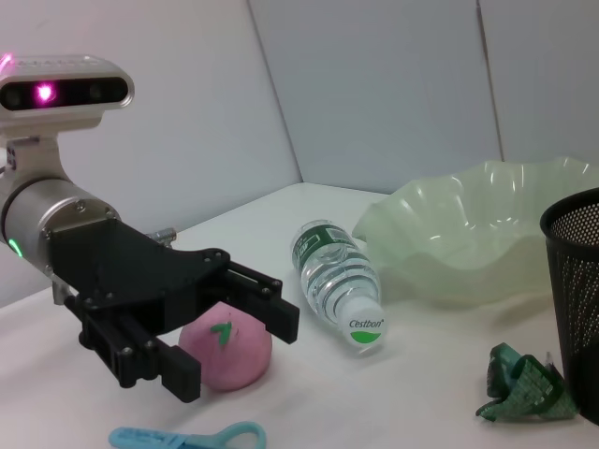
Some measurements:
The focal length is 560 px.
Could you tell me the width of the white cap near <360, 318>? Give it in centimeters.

3.1 cm

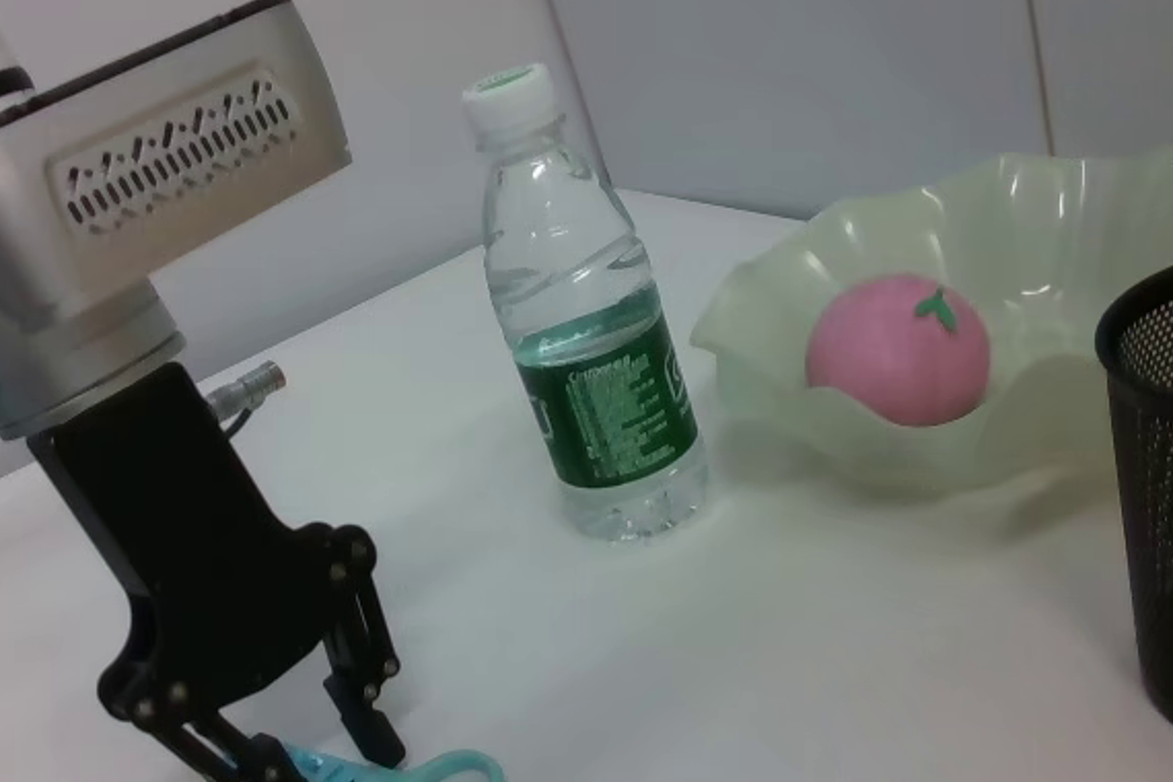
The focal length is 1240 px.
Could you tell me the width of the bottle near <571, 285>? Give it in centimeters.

5.7 cm

